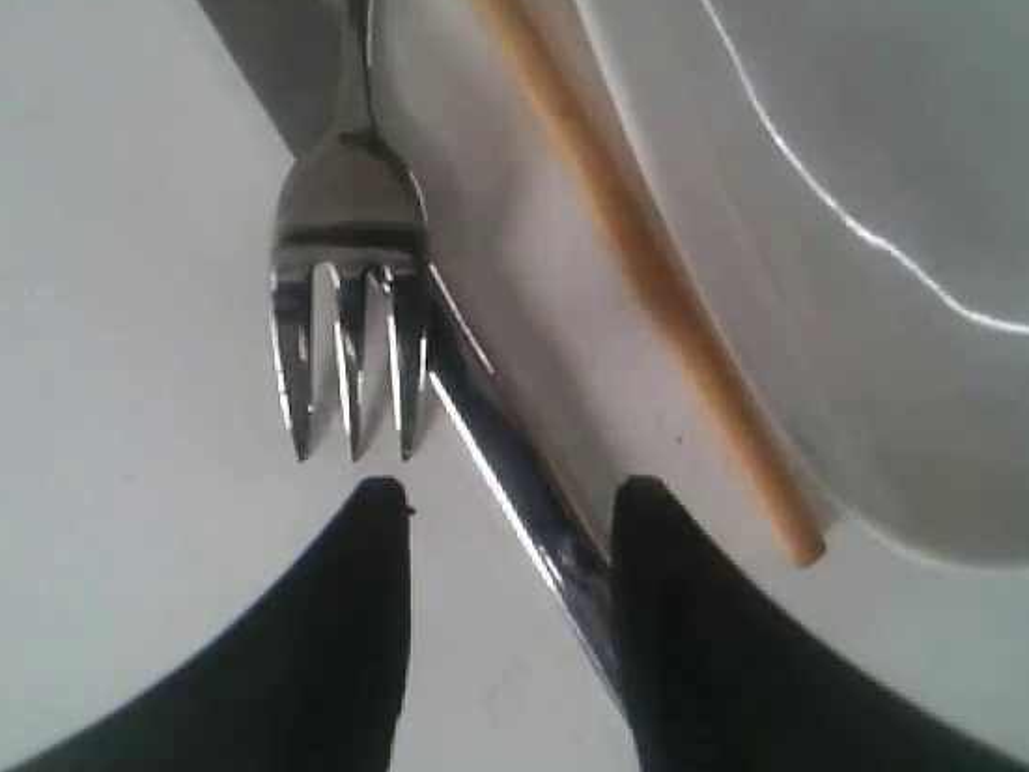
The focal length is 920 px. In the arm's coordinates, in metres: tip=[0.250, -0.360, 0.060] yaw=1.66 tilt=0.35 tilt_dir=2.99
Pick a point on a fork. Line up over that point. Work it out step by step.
Fork: at (350, 249)
Going straight down, the gripper lands at: (493, 491)
Error right in the picture: about -0.023 m
Error up in the picture: about 0.039 m
Picture right, in the arm's axes = (cos(yaw), sin(yaw)) = (cos(1.66), sin(1.66)) = (-0.089, 0.996)
Picture up, in the arm's axes = (-sin(yaw), cos(yaw)) = (-0.996, -0.089)
Move = error right * picture right + error up * picture up = -0.023 * (-0.089, 0.996) + 0.039 * (-0.996, -0.089) = (-0.037, -0.026) m
Target = tip + move = (0.250, -0.360) + (-0.037, -0.026) = (0.213, -0.386) m
Distance to move = sqrt((-0.037)^2 + (-0.026)^2) = 0.045 m
Lined up before the move (within 0.02 m)? 0.045 >= 0.02, so no
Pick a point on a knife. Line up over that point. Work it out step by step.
Knife: at (499, 425)
Going straight down, the gripper lands at: (493, 491)
Error right in the picture: about 0.001 m
Error up in the picture: about 0.011 m
Picture right, in the arm's axes = (cos(yaw), sin(yaw)) = (cos(1.66), sin(1.66)) = (-0.089, 0.996)
Picture up, in the arm's axes = (-sin(yaw), cos(yaw)) = (-0.996, -0.089)
Move = error right * picture right + error up * picture up = 0.001 * (-0.089, 0.996) + 0.011 * (-0.996, -0.089) = (-0.011, 0.000) m
Target = tip + move = (0.250, -0.360) + (-0.011, 0.000) = (0.239, -0.360) m
Distance to move = sqrt((-0.011)^2 + 0.000^2) = 0.011 m
Lined up before the move (within 0.02 m)? 0.011 < 0.02, so yes
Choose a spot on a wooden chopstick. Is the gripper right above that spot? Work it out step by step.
Wooden chopstick: at (624, 219)
Going straight down, the gripper lands at: (493, 491)
Error right in the picture: about 0.021 m
Error up in the picture: about 0.044 m
Picture right, in the arm's axes = (cos(yaw), sin(yaw)) = (cos(1.66), sin(1.66)) = (-0.089, 0.996)
Picture up, in the arm's axes = (-sin(yaw), cos(yaw)) = (-0.996, -0.089)
Move = error right * picture right + error up * picture up = 0.021 * (-0.089, 0.996) + 0.044 * (-0.996, -0.089) = (-0.046, 0.017) m
Target = tip + move = (0.250, -0.360) + (-0.046, 0.017) = (0.204, -0.343) m
Distance to move = sqrt((-0.046)^2 + 0.017^2) = 0.049 m
Lined up (within 0.02 m)? 0.049 >= 0.02, so no
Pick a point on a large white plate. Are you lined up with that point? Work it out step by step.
Large white plate: at (876, 154)
Going straight down, the gripper lands at: (493, 491)
Error right in the picture: about 0.063 m
Error up in the picture: about 0.056 m
Picture right, in the arm's axes = (cos(yaw), sin(yaw)) = (cos(1.66), sin(1.66)) = (-0.089, 0.996)
Picture up, in the arm's axes = (-sin(yaw), cos(yaw)) = (-0.996, -0.089)
Move = error right * picture right + error up * picture up = 0.063 * (-0.089, 0.996) + 0.056 * (-0.996, -0.089) = (-0.061, 0.058) m
Target = tip + move = (0.250, -0.360) + (-0.061, 0.058) = (0.189, -0.302) m
Distance to move = sqrt((-0.061)^2 + 0.058^2) = 0.084 m
Lined up (within 0.02 m)? 0.084 >= 0.02, so no
